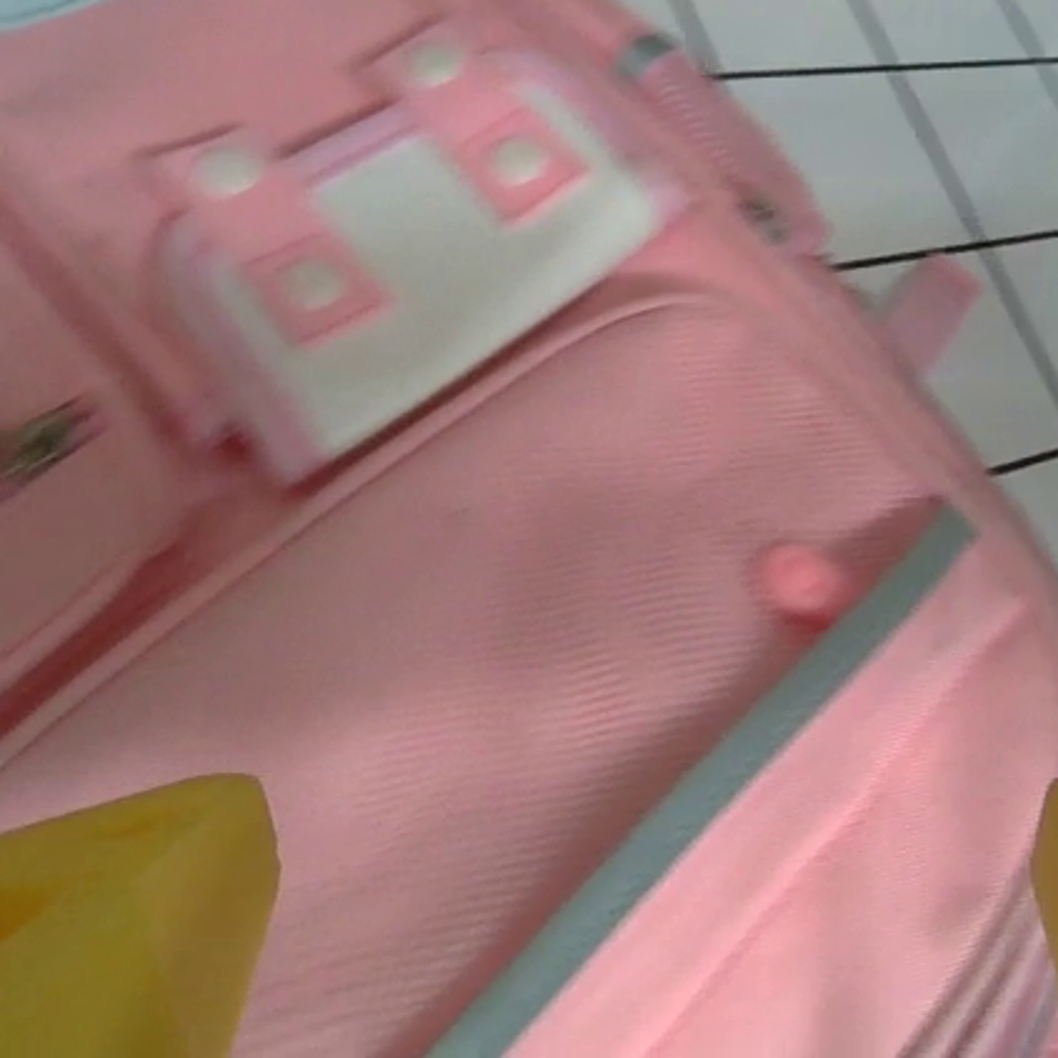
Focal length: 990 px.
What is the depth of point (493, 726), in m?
0.196
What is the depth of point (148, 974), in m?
0.074
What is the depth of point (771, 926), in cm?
19.0
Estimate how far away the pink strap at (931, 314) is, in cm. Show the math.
Real size ≈ 3.1 cm
Opposite edges: (896, 288), (954, 332)
Apparent size = √((954 - 896)² + (332 - 288)²) = 73 px
Distance = focal length × real size / apparent size = 990 × 3.1 / 73 = 42.0 cm
